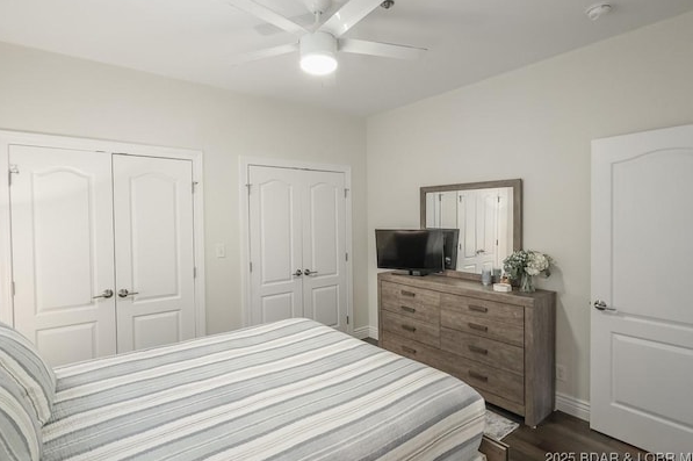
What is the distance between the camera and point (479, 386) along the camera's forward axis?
277 centimetres

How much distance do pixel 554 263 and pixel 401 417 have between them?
200 cm

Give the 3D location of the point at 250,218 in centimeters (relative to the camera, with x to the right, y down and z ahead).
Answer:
(-95, -12, 341)

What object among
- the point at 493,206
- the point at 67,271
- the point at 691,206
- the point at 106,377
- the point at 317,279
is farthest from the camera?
the point at 317,279

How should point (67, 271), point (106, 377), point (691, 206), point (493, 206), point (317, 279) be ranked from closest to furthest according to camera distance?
point (106, 377), point (691, 206), point (67, 271), point (493, 206), point (317, 279)

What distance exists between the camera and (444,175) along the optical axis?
3501mm

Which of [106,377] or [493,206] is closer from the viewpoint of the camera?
[106,377]

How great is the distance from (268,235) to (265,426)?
7.84 feet

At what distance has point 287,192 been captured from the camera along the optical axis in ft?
11.9

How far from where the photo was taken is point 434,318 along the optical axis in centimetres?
307

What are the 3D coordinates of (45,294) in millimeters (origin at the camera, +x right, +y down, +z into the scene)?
(-2162, 457, 2463)

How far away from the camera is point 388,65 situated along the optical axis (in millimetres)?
2756

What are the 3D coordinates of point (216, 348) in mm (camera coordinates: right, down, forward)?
(-779, 707, 2075)

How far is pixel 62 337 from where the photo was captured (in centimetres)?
252

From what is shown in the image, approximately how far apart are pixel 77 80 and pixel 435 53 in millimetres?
2676

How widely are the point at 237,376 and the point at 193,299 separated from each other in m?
1.61

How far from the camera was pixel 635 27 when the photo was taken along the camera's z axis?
2262 millimetres

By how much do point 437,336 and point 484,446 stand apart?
141 centimetres

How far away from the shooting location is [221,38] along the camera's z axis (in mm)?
2291

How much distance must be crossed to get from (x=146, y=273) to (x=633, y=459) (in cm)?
364

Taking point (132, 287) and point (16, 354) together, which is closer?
point (16, 354)

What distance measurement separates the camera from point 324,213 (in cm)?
393

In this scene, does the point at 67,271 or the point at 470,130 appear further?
the point at 470,130
